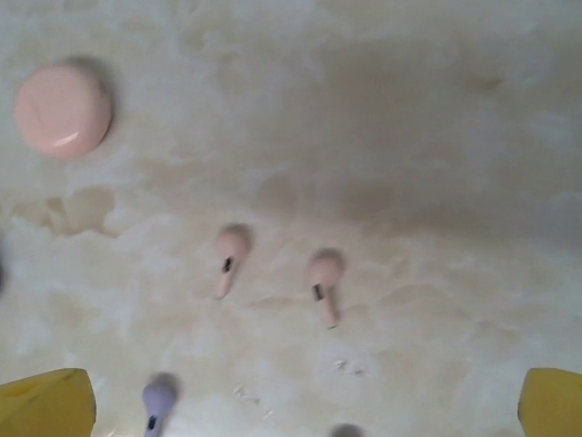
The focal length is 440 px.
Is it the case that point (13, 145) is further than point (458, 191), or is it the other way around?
point (13, 145)

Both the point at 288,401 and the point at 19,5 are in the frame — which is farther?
the point at 19,5

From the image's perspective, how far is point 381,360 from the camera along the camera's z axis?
0.21 meters

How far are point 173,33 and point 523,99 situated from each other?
0.18 meters

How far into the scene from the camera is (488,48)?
0.21 meters

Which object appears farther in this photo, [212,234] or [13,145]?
[13,145]

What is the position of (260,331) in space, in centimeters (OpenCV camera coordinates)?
(-1.5, 5.6, 21.6)

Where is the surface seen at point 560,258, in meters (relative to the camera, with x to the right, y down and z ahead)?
(0.125, 0.019, 0.198)

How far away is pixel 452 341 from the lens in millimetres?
201

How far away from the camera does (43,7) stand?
0.828 feet

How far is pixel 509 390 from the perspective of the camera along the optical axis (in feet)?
0.64

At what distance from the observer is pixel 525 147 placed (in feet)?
0.67

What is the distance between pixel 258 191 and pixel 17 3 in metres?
0.18

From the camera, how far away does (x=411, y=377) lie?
0.665 ft

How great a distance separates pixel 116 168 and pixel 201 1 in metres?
0.10

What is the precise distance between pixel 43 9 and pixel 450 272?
0.26 m

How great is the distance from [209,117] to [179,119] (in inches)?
0.65

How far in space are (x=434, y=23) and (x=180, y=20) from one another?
134mm

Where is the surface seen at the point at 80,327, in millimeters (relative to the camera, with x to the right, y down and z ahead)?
(-110, 57, 230)

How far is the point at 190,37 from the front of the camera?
0.776 ft

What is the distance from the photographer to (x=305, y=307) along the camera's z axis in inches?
8.41
